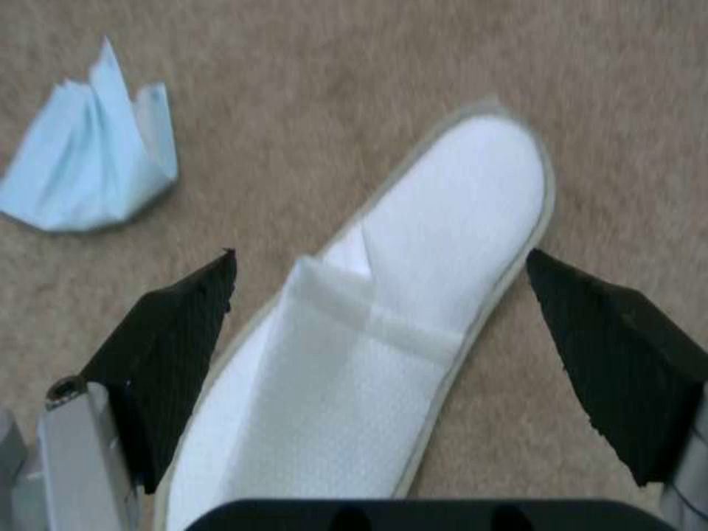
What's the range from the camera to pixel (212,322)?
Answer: 10.3 centimeters.
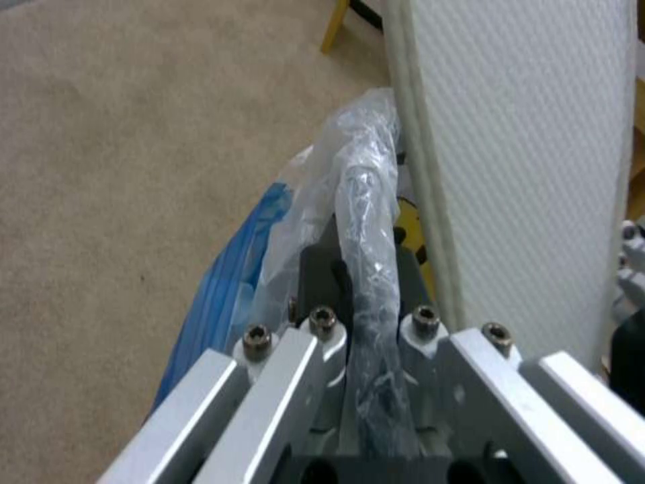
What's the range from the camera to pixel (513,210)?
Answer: 14.4 centimeters.
